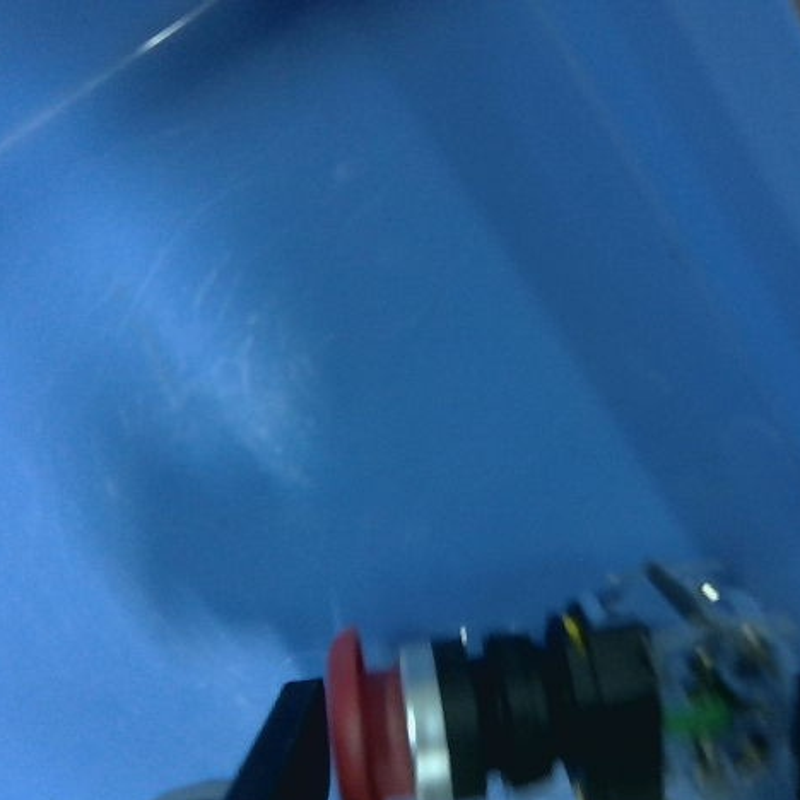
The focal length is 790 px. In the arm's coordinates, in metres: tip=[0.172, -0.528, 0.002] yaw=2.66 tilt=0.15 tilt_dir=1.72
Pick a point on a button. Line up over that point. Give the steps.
Button: at (558, 735)
Going straight down, the gripper lands at: (553, 697)
Error right in the image ≈ -0.004 m
Error up in the image ≈ 0.012 m, after correcting for the viewing angle (in raw pixels, the point is below the landing spot)
Image right, in the arm's axes = (cos(yaw), sin(yaw)) = (cos(2.66), sin(2.66)) = (-0.886, 0.463)
Image up, in the arm's axes = (-sin(yaw), cos(yaw)) = (-0.463, -0.886)
Move = error right × image right + error up × image up = -0.004 × (-0.886, 0.463) + 0.012 × (-0.463, -0.886) = (-0.002, -0.012) m
Target = tip + move = (0.172, -0.528) + (-0.002, -0.012) = (0.170, -0.540) m
Length of the move = √((-0.002)² + (-0.012)²) = 0.012 m
Lined up already (within 0.02 m)? 0.012 < 0.02, so yes
